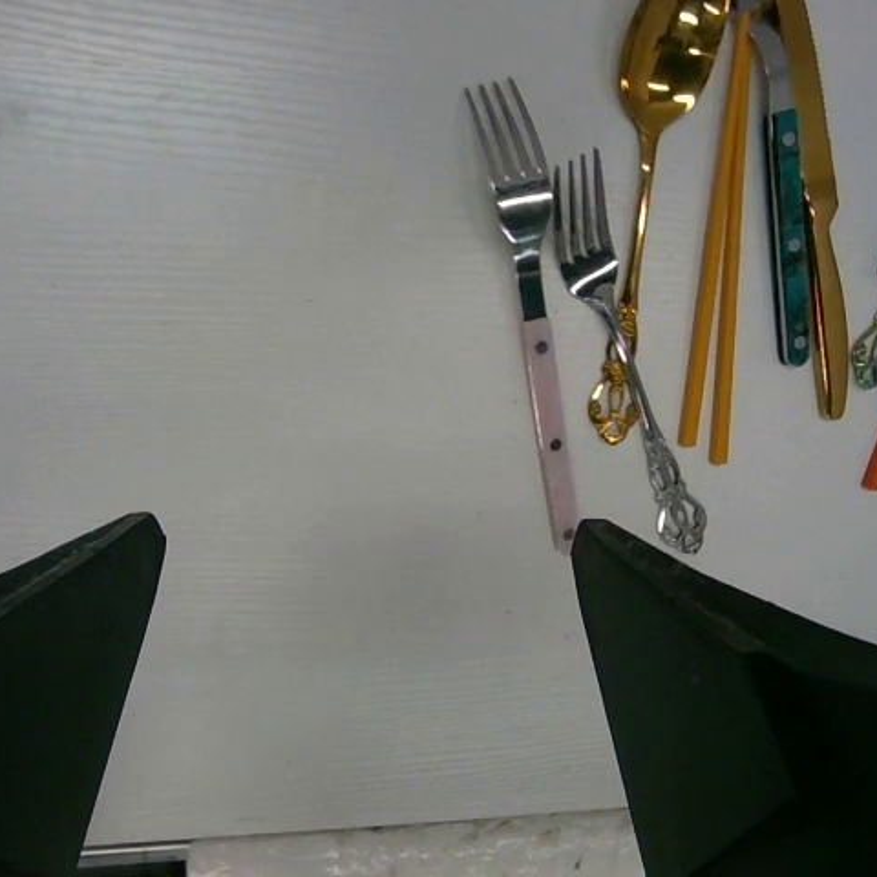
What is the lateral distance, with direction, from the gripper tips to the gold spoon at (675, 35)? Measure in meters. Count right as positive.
+0.115
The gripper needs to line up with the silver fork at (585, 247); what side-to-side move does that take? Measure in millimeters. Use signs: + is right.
+89
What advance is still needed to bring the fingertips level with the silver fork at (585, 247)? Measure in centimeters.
18.7
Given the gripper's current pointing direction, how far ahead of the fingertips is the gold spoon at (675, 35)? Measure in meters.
0.221
